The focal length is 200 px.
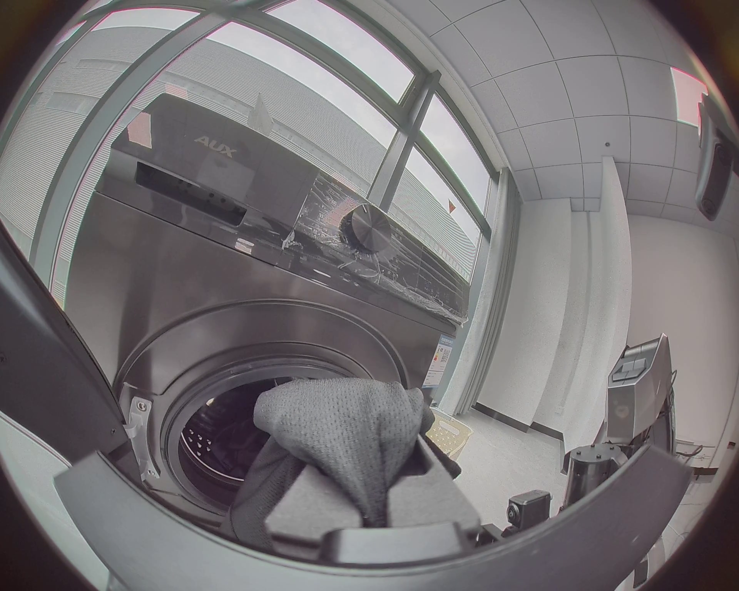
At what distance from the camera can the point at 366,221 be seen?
222 millimetres

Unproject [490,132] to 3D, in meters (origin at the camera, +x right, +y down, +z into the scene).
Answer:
(1.260, -1.683, 1.510)

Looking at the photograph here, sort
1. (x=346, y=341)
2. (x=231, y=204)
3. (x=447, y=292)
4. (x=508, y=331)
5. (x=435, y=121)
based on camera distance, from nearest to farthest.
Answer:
(x=231, y=204) < (x=346, y=341) < (x=447, y=292) < (x=435, y=121) < (x=508, y=331)

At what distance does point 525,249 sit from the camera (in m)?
2.081

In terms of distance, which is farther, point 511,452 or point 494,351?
point 494,351

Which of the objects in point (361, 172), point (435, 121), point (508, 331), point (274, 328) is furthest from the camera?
point (508, 331)

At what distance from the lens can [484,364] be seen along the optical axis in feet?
6.152

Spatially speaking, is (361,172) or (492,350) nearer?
(361,172)

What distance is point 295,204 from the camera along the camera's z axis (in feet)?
0.594

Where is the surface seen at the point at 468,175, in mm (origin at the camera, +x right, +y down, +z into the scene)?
(1009, -1219, 1721)

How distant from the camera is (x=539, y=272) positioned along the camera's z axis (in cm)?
191.5

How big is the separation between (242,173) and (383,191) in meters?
1.031

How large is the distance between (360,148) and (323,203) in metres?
1.171

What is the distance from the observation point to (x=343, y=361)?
257 millimetres

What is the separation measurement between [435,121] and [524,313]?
2.166 metres

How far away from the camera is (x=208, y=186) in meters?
0.129

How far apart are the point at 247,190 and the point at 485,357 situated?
2.286 metres

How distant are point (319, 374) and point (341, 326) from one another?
6.5 centimetres

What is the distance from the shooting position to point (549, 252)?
1868 mm

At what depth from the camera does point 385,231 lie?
0.239 meters

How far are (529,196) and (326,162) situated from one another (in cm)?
283.0

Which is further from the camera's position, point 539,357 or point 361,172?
point 539,357

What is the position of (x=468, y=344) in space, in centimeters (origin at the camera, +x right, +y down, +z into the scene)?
(93.7, 47.6, 175.2)
